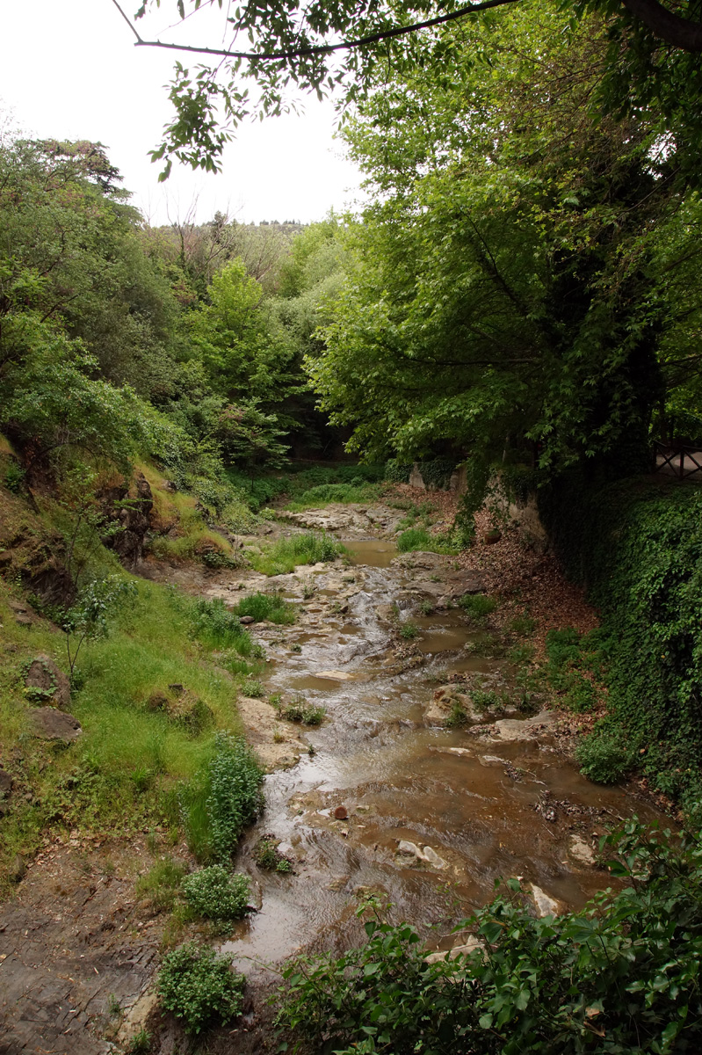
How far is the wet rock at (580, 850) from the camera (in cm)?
517.2
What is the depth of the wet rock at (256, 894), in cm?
456.2
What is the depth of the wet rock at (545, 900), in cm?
455.1
